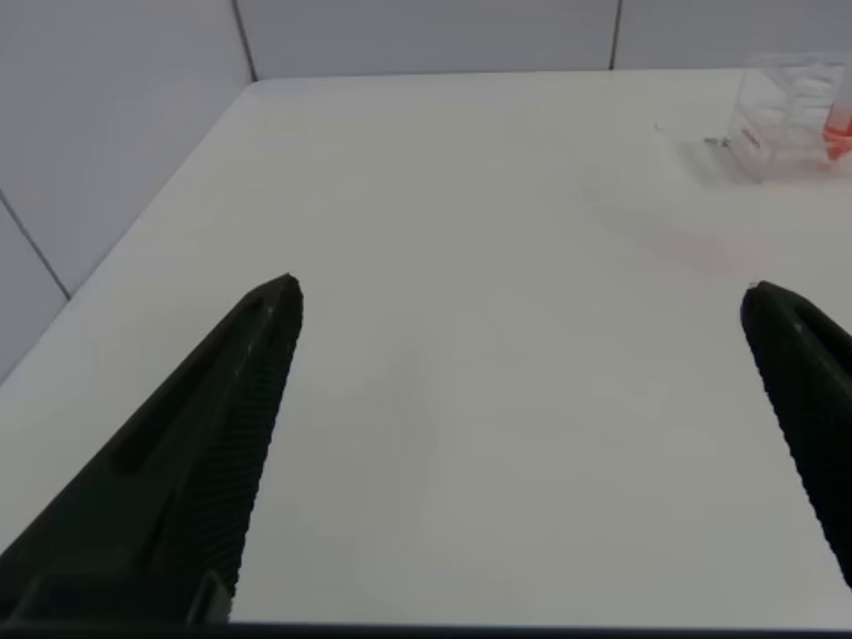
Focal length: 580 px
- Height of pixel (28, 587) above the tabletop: 17 centimeters
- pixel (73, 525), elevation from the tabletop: 17 centimeters
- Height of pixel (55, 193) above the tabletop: 6 centimeters
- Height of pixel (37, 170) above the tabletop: 7 centimeters
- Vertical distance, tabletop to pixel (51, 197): 6 centimeters
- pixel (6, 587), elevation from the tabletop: 17 centimeters
